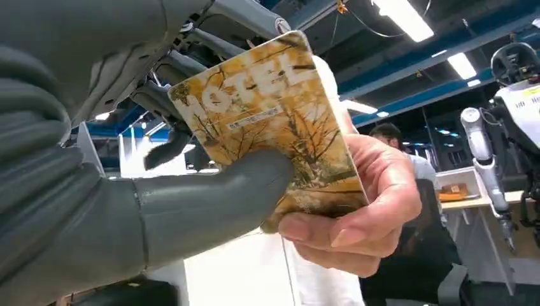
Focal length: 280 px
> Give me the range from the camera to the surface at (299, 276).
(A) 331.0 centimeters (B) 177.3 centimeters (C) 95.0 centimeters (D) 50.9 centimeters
D
